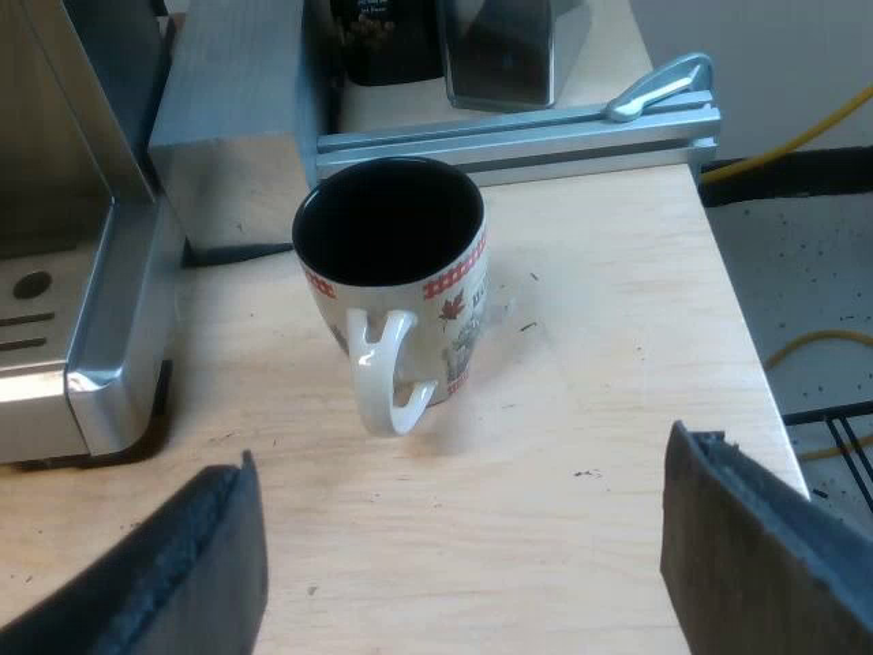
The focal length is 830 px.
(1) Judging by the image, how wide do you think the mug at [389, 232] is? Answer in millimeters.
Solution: Best guess: 76 mm.
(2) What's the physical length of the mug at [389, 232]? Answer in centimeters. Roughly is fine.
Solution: About 12 cm, I think.
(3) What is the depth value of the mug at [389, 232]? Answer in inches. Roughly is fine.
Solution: About 16 in.
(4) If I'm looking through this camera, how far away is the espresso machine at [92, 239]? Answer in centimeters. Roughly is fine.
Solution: I'd estimate 45 cm.
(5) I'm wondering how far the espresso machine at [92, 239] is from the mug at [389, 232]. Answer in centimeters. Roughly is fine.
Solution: About 17 cm, straight-line.
